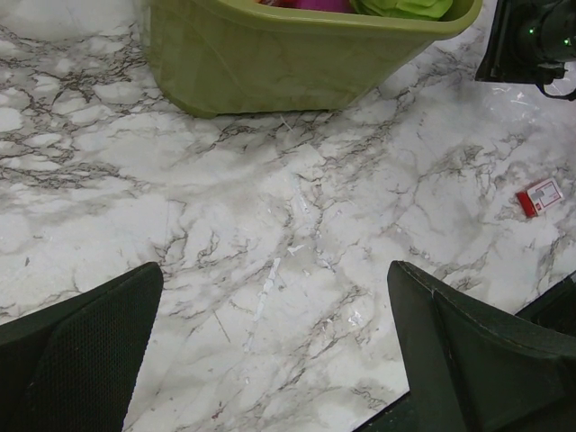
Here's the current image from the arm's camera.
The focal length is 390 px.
Compared to the surface at 90,268, how much farther from the lens is the surface at 468,208, in centimeters?
17.7 cm
Please tell me the depth of the surface at 395,113 as seen from the camera. Answer in centimeters.
47.8 cm
Determine whether the surface at 165,315 is positioned farther from the camera than the surface at 514,290. Reply YES or NO.
NO
How far away from the viewer does the surface at 489,238 sit, in centimeters?
48.4 cm
I'd like the distance from the camera to the surface at 496,32. Answer in centimeters.
43.9 cm
